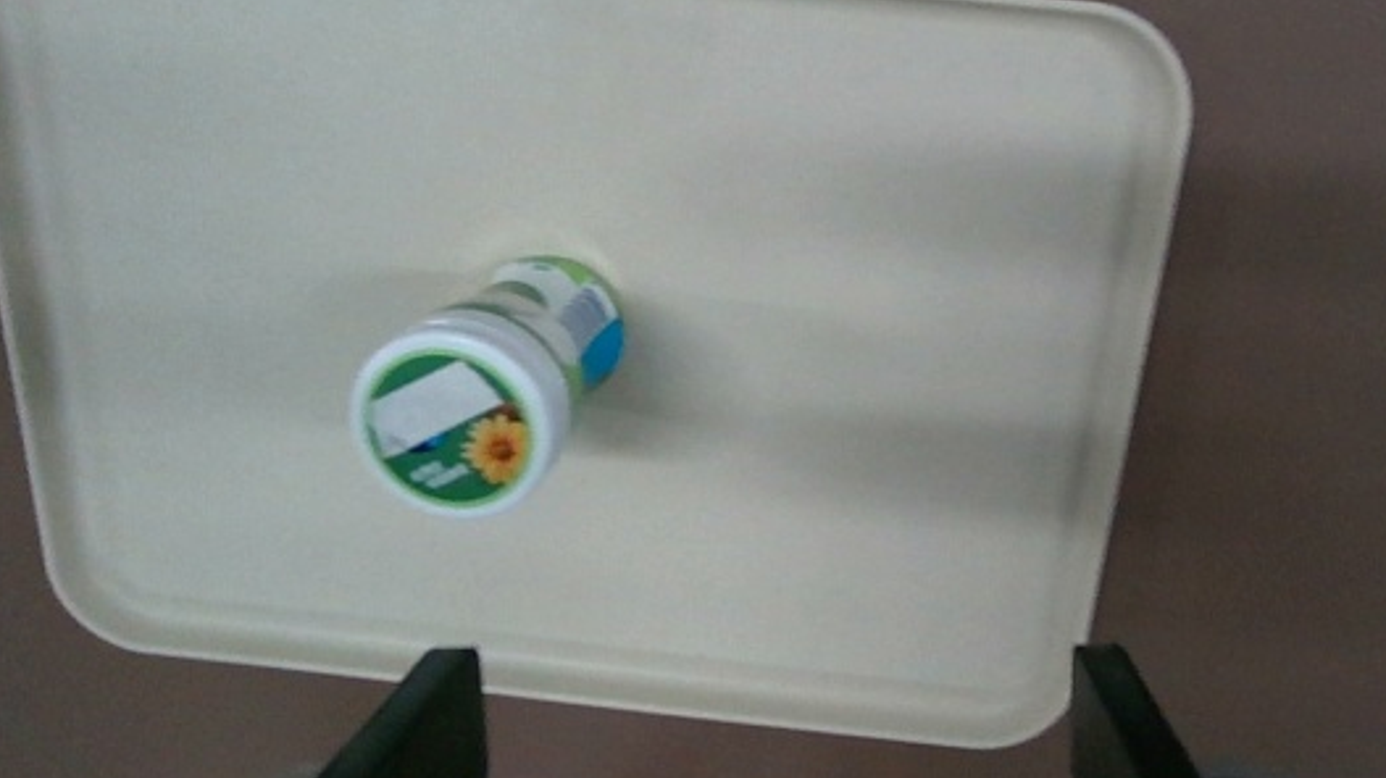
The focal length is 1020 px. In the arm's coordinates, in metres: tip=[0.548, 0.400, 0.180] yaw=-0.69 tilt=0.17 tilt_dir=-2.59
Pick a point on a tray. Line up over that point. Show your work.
Tray: at (861, 335)
Spot straight below the gripper: (850, 299)
Offset right in the image ≈ 0.004 m
Offset up in the image ≈ -0.012 m
Image right, in the arm's axes = (cos(yaw), sin(yaw)) = (cos(-0.69), sin(-0.69)) = (0.771, -0.637)
Image up, in the arm's axes = (-sin(yaw), cos(yaw)) = (0.637, 0.771)
Move = offset right · image right + offset up · image up = 0.004 · (0.771, -0.637) + (-0.012) · (0.637, 0.771) = (-0.005, -0.012) m
New position = tip + move = (0.548, 0.400) + (-0.005, -0.012) = (0.543, 0.388) m
Distance to move = √((-0.005)² + (-0.012)²) = 0.013 m
Lined up before the move (within 0.02 m)? 0.013 < 0.02, so yes
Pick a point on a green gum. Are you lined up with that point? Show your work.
Green gum: at (482, 392)
Spot straight below the gripper: (850, 299)
Offset right in the image ≈ -0.086 m
Offset up in the image ≈ 0.005 m (as if seen from straight overhead; perspective puts the point's pixel below the landing spot)
Image right, in the arm's axes = (cos(yaw), sin(yaw)) = (cos(-0.69), sin(-0.69)) = (0.771, -0.637)
Image up, in the arm's axes = (-sin(yaw), cos(yaw)) = (0.637, 0.771)
Move = offset right · image right + offset up · image up = -0.086 · (0.771, -0.637) + 0.005 · (0.637, 0.771) = (-0.063, 0.059) m
New position = tip + move = (0.548, 0.400) + (-0.063, 0.059) = (0.485, 0.459) m
Distance to move = √((-0.063)² + 0.059²) = 0.086 m
Lined up (within 0.02 m)? 0.086 ≥ 0.02, so no
